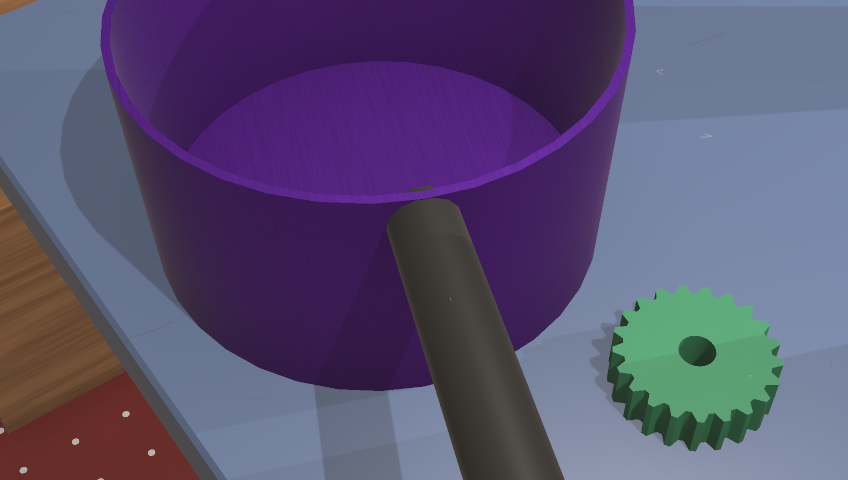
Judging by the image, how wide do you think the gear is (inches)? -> 2.1
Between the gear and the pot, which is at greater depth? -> pot
